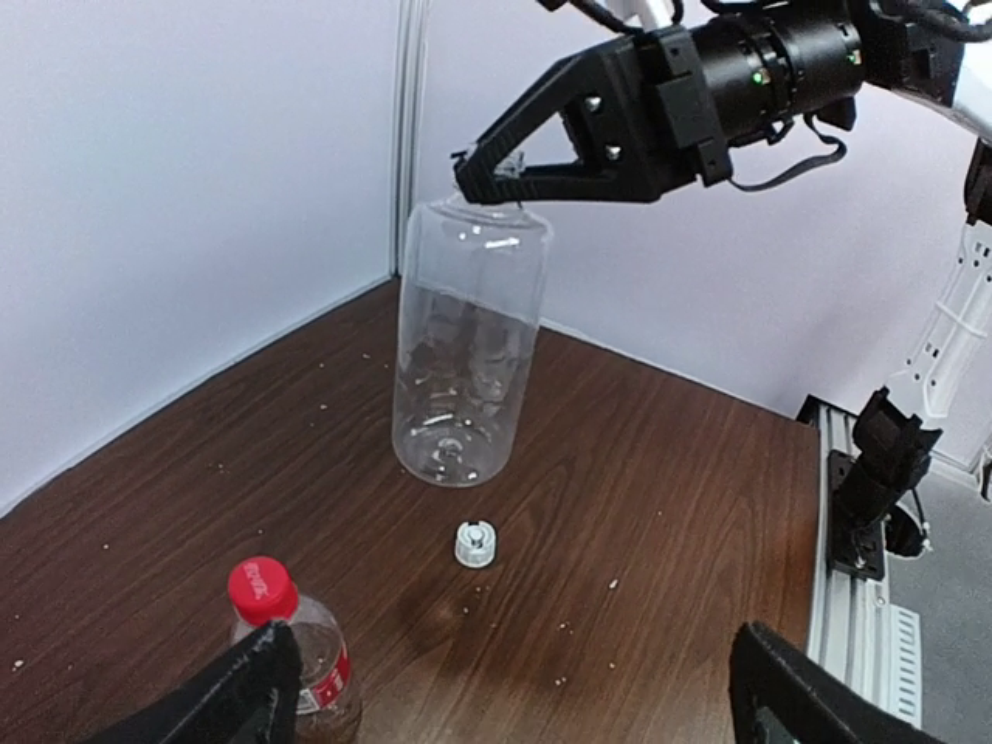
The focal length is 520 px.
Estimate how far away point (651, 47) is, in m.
0.16
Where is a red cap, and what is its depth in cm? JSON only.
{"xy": [264, 592], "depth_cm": 20.1}
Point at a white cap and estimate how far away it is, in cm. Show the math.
Pixel: (476, 535)
Edges: (475, 521), (475, 568)
Span in the image = 568 - 521 = 47 px
Physical span ≈ 3.9 cm
Depth = focal length * physical span / span in the image = 520 * 3.9 / 47 = 43.1 cm
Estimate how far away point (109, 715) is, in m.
0.24
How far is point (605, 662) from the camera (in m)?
0.35
